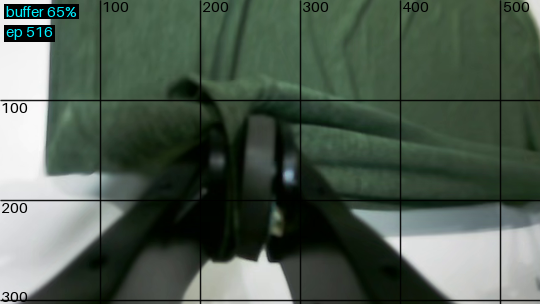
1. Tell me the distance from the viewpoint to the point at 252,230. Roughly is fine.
4 inches, roughly.
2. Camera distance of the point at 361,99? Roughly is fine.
Roughly 12 inches from the viewpoint.
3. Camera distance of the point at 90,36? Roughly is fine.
8 inches or so.
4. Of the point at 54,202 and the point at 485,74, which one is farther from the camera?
I'd go with the point at 485,74.
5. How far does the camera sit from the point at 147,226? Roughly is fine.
It's about 3 inches away.
